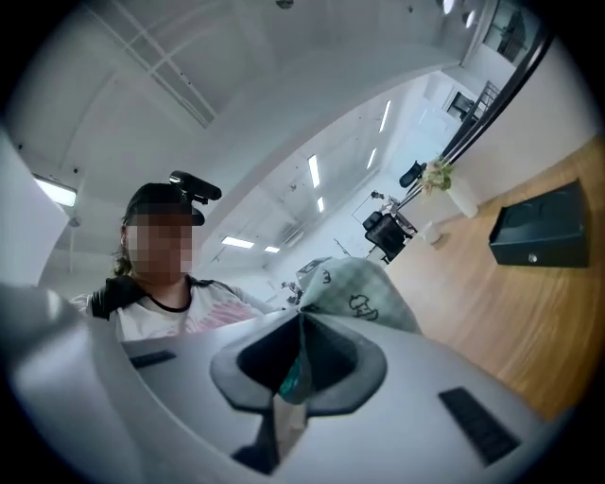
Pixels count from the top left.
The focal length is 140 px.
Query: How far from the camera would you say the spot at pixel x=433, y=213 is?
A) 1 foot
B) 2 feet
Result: B
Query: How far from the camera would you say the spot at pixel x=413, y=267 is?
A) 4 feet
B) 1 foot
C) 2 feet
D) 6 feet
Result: C
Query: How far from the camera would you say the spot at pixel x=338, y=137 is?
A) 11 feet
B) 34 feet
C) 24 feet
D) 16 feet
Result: A
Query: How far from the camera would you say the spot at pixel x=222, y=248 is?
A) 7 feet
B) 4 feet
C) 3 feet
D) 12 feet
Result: D
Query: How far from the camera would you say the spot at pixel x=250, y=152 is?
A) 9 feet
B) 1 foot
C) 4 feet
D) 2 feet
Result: C
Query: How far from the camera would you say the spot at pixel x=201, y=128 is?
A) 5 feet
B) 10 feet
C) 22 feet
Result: A
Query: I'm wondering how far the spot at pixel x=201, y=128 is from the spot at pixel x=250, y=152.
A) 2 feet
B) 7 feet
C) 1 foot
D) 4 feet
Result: D
